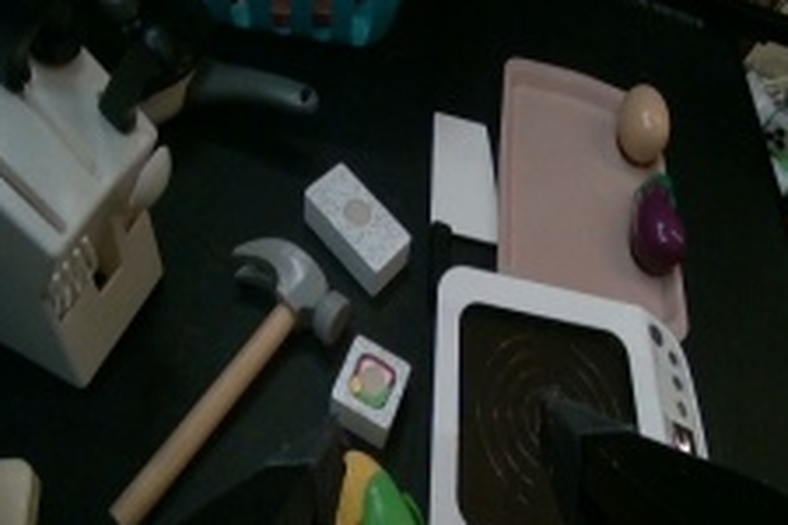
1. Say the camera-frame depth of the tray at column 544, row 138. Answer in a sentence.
In camera coordinates, the tray at column 544, row 138 has a depth of 18.4 in.
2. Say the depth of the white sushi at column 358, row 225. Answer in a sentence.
In camera coordinates, the white sushi at column 358, row 225 has a depth of 14.3 in.
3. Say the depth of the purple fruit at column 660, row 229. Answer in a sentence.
In camera coordinates, the purple fruit at column 660, row 229 has a depth of 16.1 in.
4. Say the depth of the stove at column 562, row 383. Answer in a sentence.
In camera coordinates, the stove at column 562, row 383 has a depth of 13.1 in.
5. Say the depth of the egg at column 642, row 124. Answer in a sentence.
In camera coordinates, the egg at column 642, row 124 has a depth of 18.0 in.
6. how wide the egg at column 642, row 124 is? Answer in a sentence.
The egg at column 642, row 124 has a width of 1.7 in.
